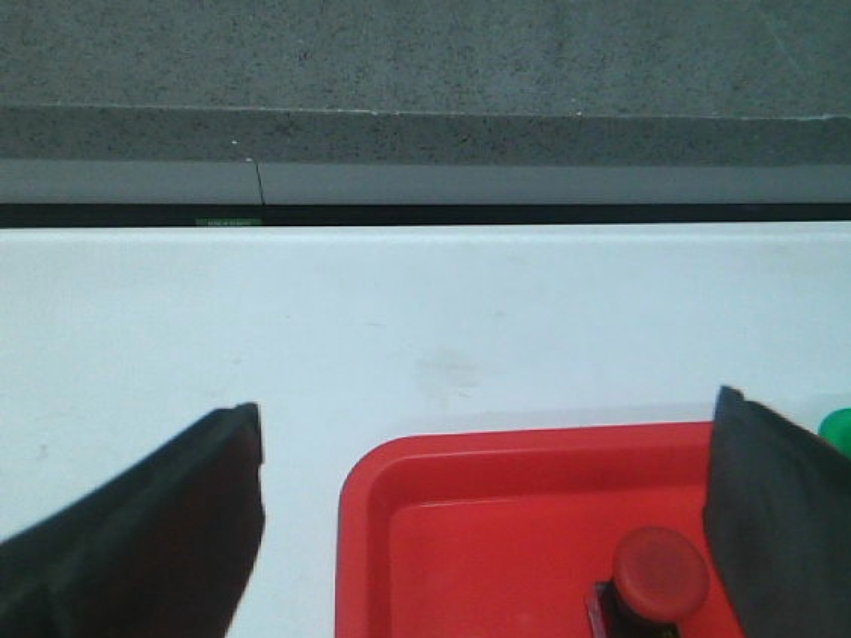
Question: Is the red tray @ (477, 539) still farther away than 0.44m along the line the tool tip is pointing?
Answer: nope

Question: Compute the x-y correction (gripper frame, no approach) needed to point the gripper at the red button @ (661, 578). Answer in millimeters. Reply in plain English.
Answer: The sideways and vertical offset from the gripper's axis to the red button @ (661, 578) is 71mm right and 138mm down.

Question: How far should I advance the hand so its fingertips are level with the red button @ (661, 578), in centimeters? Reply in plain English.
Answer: The red button @ (661, 578) lies ahead of the gripper tips, along the gripper axis, by 13.4cm.

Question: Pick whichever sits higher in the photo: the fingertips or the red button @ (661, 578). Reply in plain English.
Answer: In the photo, the fingertips appear higher than the red button @ (661, 578).

